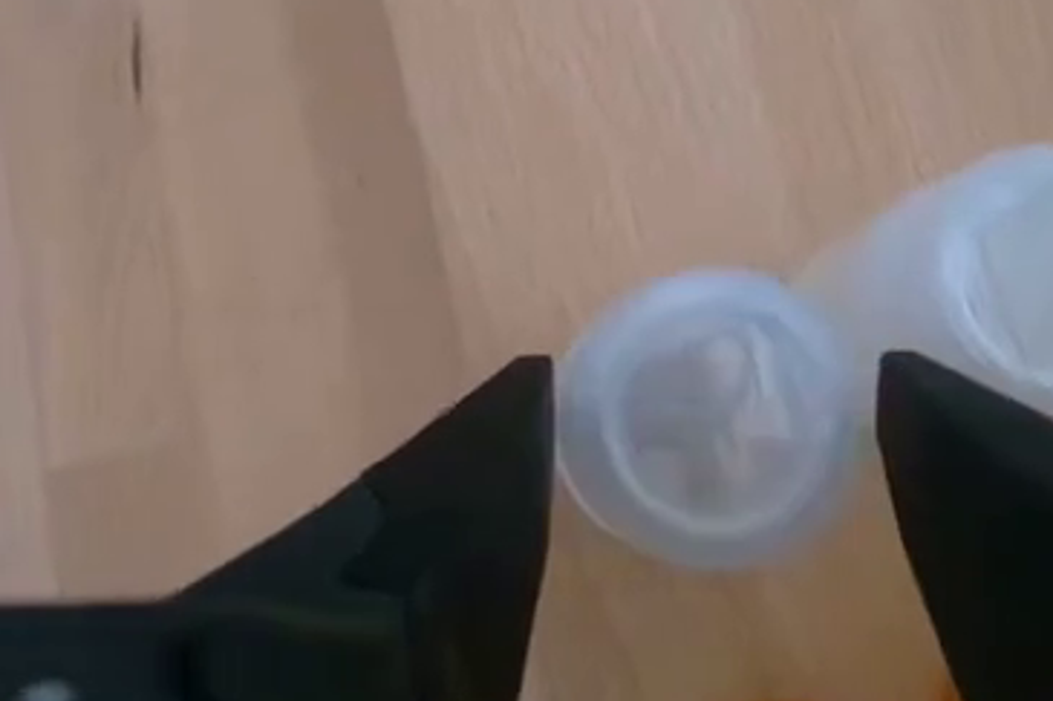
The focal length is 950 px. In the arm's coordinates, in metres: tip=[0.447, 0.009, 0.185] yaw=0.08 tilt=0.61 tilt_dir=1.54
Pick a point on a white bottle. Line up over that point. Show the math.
White bottle: at (714, 416)
Going straight down, the gripper lands at: (706, 411)
Error right in the image ≈ 0.001 m
Error up in the image ≈ -0.001 m
Image right, in the arm's axes = (cos(yaw), sin(yaw)) = (cos(0.08), sin(0.08)) = (0.997, 0.080)
Image up, in the arm's axes = (-sin(yaw), cos(yaw)) = (-0.080, 0.997)
Move = error right × image right + error up × image up = 0.001 × (0.997, 0.080) + (-0.001) × (-0.080, 0.997) = (0.001, -0.001) m
Target = tip + move = (0.447, 0.009) + (0.001, -0.001) = (0.448, 0.008) m
Length of the move = √(0.001² + (-0.001)²) = 0.001 m
Already lined up (within 0.02 m)? 0.001 < 0.02, so yes
